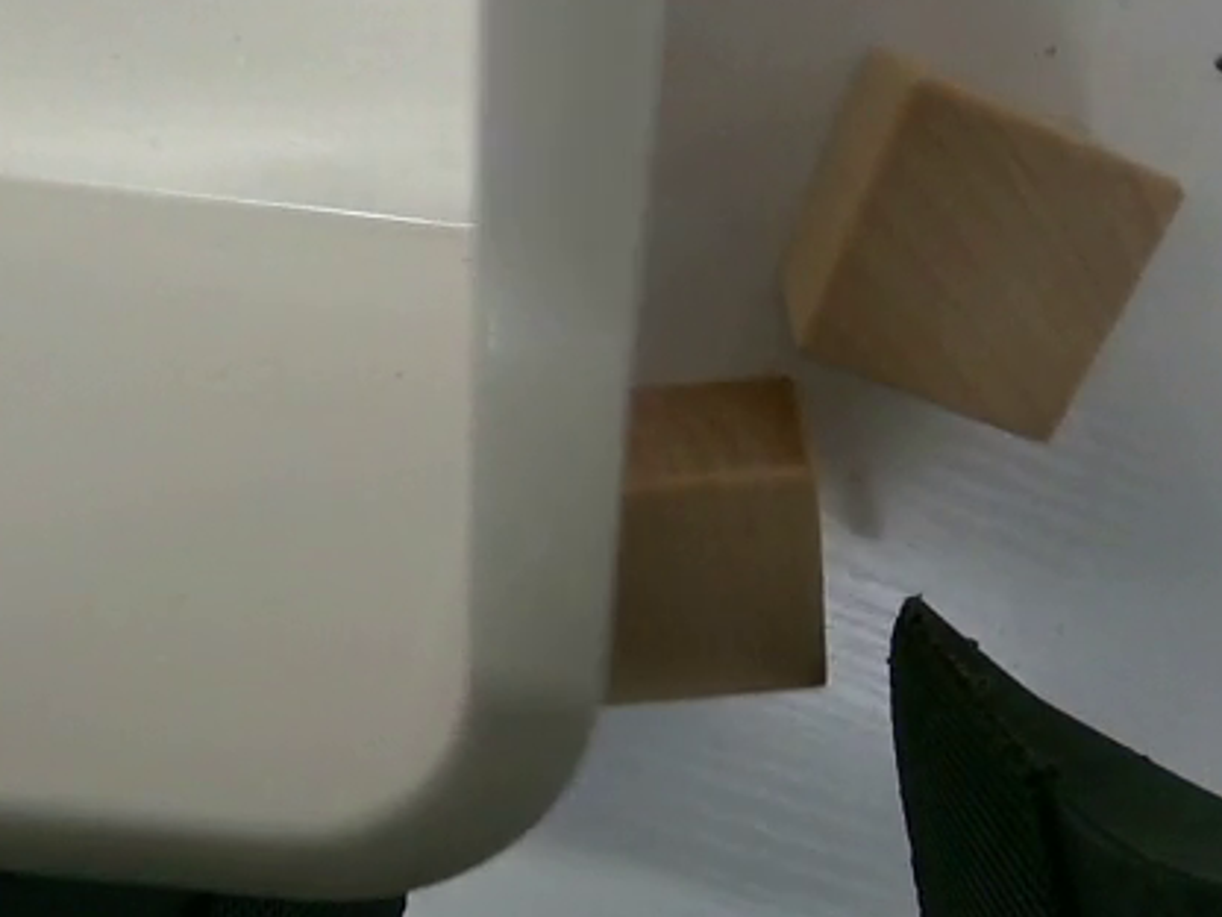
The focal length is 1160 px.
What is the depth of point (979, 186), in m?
0.114
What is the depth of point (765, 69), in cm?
13.5
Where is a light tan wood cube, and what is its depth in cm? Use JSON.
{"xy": [973, 248], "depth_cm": 11.7}
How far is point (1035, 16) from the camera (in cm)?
13.3
